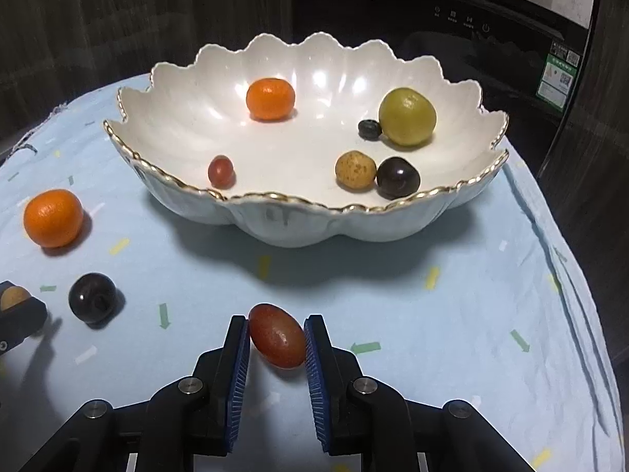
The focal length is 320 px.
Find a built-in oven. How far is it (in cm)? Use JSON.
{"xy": [453, 11], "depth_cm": 31.6}
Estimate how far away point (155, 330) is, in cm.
15.3
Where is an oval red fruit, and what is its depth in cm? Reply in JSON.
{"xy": [278, 342], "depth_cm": 10.9}
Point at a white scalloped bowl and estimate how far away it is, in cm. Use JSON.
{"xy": [297, 224], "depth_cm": 12.6}
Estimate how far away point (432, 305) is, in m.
0.154
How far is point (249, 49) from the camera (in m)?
0.295
